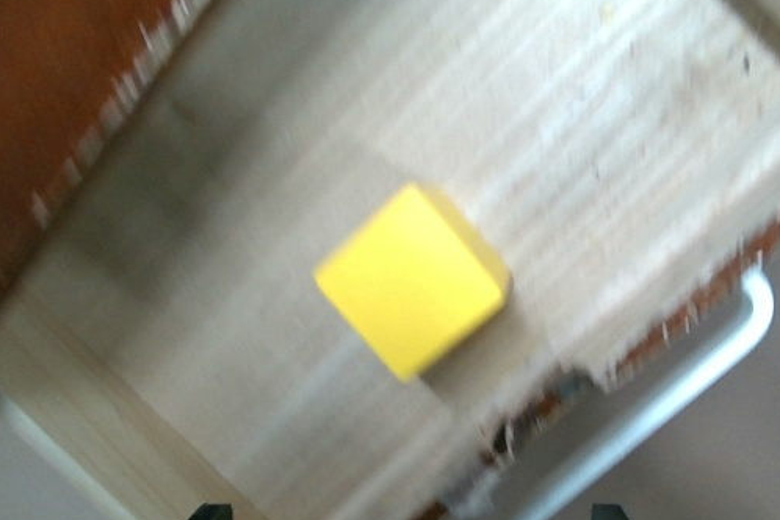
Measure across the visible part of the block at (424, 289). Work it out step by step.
Actual size ~ 5.2 cm
Endpoints: (365, 223), (466, 336)
Apparent size = sqrt((466 - 365)**2 + (336 - 223)**2) = 152 px
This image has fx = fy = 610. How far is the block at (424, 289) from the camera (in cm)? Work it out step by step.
Depth = focal length * actual size / apparent size = 610 * 5.2 / 152 = 20.9 cm
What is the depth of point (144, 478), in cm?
25.5
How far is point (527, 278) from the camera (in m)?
0.252
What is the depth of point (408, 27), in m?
0.238
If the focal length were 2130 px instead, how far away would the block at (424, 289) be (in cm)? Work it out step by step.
Depth = focal length * actual size / apparent size = 2130 * 5.2 / 152 = 72.9 cm
